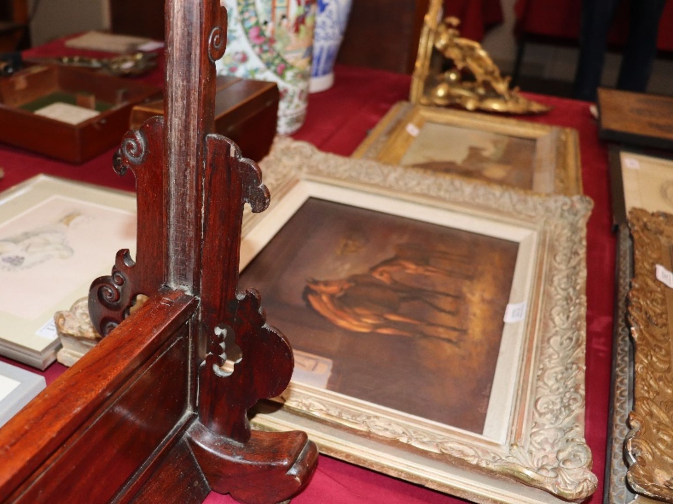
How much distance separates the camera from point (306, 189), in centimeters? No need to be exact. The distance from the camera to point (306, 189) is 164 centimeters.
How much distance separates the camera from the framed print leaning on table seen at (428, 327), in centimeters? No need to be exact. The distance from the camera to the framed print leaning on table seen at (428, 327) is 133 centimeters.
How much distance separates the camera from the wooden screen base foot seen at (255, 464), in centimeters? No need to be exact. The distance from the camera to the wooden screen base foot seen at (255, 464) is 110 centimeters.
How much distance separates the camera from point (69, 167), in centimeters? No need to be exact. The distance from the camera to point (69, 167) is 177 centimeters.
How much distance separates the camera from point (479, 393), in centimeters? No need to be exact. The distance from the camera to point (479, 393) is 121 centimeters.
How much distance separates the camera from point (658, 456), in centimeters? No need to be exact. The distance from the camera to point (658, 456) is 111 centimeters.
